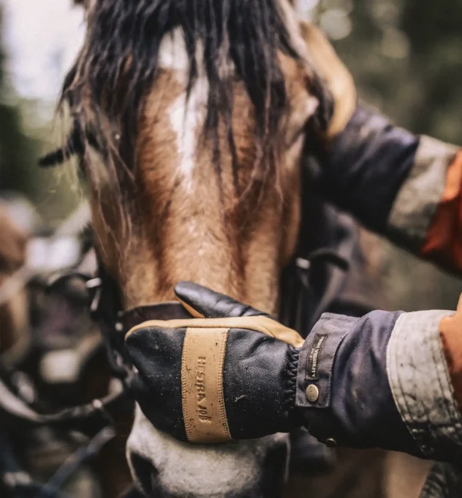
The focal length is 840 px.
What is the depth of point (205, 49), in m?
1.094
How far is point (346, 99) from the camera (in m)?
1.271
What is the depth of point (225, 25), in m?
1.102
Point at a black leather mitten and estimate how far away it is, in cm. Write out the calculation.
Position in the image: (215, 370)
Edge pixels: (127, 350), (295, 388)
Size in pixels = sqrt((295 - 127)**2 + (388 - 350)**2) = 172 px
Real size ~ 19.0 cm
Depth = focal length * real size / size in pixels = 840 * 19.0 / 172 = 92.8 cm
